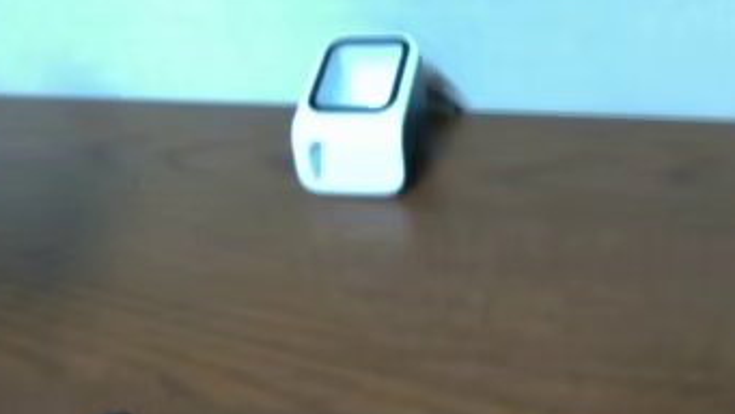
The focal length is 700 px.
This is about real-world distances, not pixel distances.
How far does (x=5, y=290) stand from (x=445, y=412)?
342mm

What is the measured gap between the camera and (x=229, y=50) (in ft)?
2.34

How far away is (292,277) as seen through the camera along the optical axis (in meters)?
0.49

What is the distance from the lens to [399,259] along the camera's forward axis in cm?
48.9

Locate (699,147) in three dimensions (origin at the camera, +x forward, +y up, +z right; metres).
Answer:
(0.542, 0.049, 0.274)

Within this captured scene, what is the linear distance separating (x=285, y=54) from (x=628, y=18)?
1.063 ft

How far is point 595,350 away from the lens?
38.8 centimetres

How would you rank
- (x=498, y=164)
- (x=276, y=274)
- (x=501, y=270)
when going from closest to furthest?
(x=501, y=270)
(x=276, y=274)
(x=498, y=164)

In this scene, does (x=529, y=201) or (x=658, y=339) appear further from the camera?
(x=529, y=201)

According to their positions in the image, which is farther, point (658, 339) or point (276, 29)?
point (276, 29)

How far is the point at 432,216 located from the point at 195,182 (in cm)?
21.8

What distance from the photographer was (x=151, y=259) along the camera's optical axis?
1.773ft

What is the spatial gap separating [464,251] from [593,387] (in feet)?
0.48

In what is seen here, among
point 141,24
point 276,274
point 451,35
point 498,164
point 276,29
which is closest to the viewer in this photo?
point 276,274

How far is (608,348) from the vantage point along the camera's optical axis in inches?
15.28

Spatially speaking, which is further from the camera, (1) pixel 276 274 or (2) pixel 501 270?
(1) pixel 276 274

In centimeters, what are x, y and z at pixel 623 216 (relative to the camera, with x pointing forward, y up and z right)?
(48.7, -0.7, 18.6)

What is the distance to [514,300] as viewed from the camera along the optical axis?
1.428 feet

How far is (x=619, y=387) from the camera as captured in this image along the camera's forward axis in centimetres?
36.4

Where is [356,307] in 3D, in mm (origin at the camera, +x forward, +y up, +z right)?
(457, -64, -5)

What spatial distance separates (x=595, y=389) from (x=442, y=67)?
0.36m

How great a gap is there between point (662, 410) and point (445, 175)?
0.28 meters

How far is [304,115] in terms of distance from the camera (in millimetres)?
552
